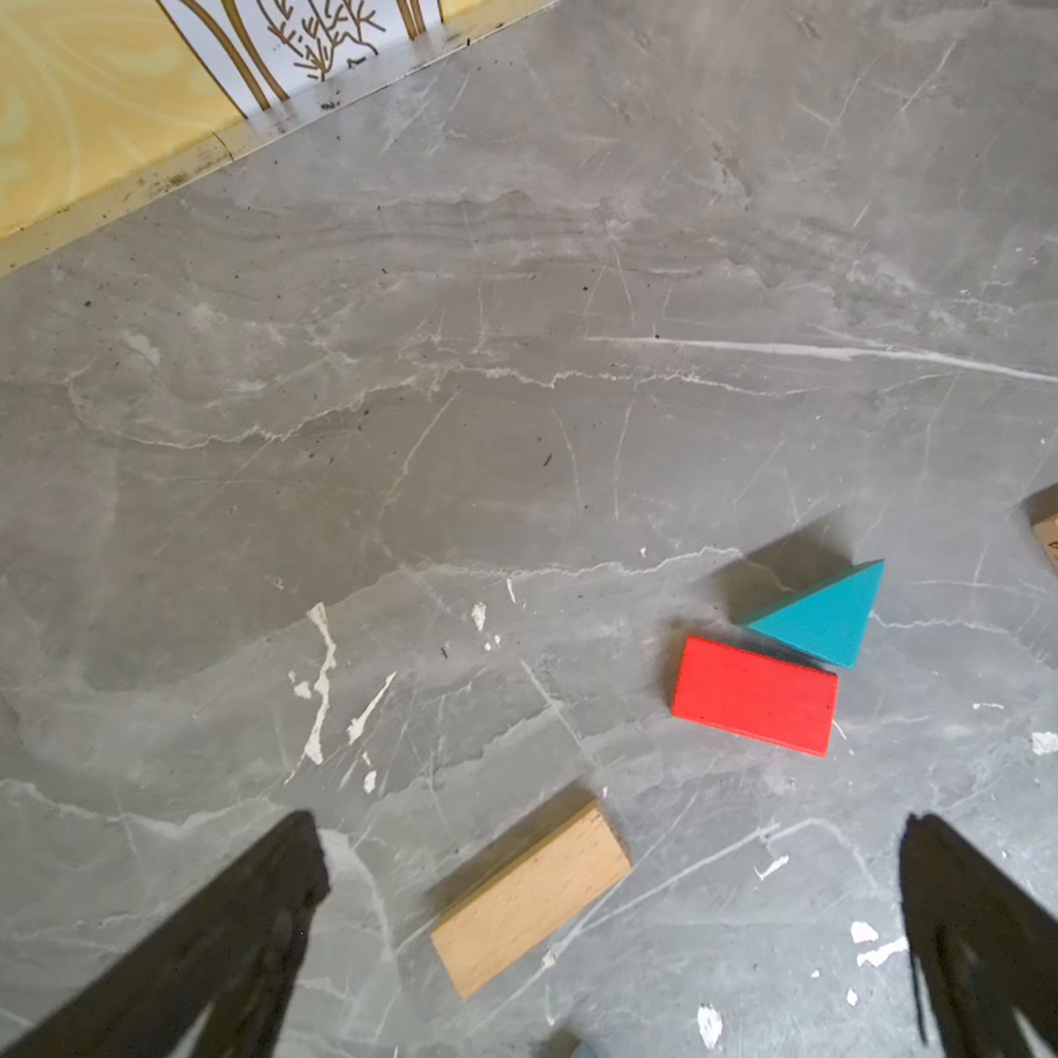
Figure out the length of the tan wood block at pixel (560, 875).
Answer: 75 mm
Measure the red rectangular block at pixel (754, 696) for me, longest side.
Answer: 59 mm
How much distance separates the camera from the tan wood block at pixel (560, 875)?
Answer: 217 mm
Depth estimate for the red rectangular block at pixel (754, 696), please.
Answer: 225 mm
